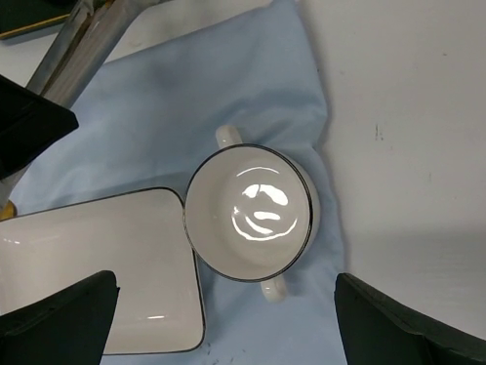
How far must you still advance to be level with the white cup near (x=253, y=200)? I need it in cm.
15 cm along the approach axis.
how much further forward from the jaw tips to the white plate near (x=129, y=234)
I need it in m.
The white plate near (x=129, y=234) is 0.16 m ahead.
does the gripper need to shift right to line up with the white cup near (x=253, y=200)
Yes
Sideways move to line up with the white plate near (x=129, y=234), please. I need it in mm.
About 102 mm to the left.
